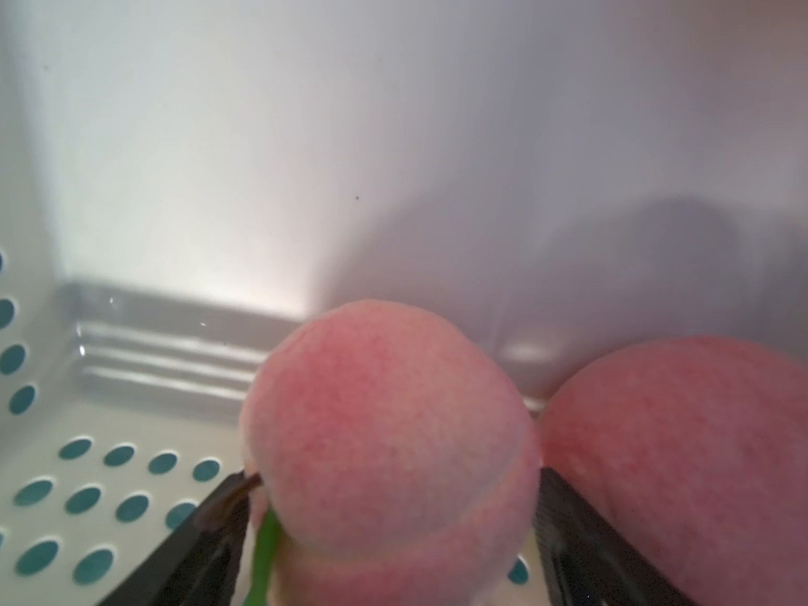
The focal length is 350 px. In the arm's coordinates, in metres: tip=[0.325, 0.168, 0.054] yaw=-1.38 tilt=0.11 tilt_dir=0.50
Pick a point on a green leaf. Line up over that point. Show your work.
Green leaf: pixel (263, 570)
Going straight down, the gripper lands at: (385, 501)
Offset right in the picture ~ -0.027 m
Offset up in the picture ~ -0.003 m
Picture right, in the arm's axes = (cos(yaw), sin(yaw)) = (cos(-1.38), sin(-1.38)) = (0.190, -0.982)
Picture up, in the arm's axes = (-sin(yaw), cos(yaw)) = (0.982, 0.190)
Move = offset right * picture right + offset up * picture up = -0.027 * (0.190, -0.982) + (-0.003) * (0.982, 0.190) = (-0.008, 0.026) m
Target = tip + move = (0.325, 0.168) + (-0.008, 0.026) = (0.317, 0.194) m
Distance to move = sqrt((-0.008)**2 + 0.026**2) = 0.027 m
Lined up before moving (within 0.02 m)? 0.027 >= 0.02, so no
